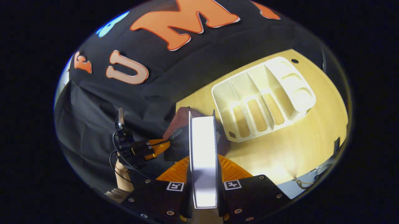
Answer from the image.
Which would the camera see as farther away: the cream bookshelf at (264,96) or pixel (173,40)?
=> The cream bookshelf at (264,96).
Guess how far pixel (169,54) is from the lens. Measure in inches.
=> 14.5in.
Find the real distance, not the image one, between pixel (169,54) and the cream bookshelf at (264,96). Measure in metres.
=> 0.498m.
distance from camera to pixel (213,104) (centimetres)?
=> 59.3cm.
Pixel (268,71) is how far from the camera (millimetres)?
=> 281mm.
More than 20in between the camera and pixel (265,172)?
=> No.
